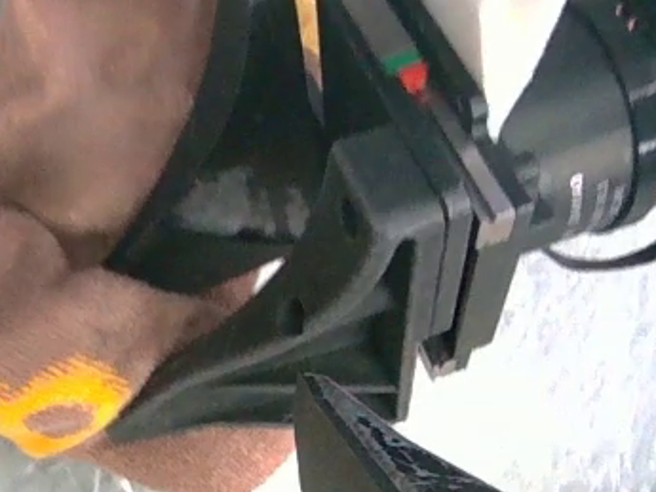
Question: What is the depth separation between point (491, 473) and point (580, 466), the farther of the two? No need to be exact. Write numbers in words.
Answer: seventy-four millimetres

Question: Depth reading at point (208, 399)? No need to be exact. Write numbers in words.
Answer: two hundred eleven millimetres

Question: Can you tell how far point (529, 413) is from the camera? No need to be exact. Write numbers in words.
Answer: four hundred fifty-eight millimetres

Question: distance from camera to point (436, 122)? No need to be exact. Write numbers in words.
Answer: one hundred fifty-six millimetres

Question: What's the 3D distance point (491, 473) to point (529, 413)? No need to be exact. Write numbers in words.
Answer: forty-two millimetres

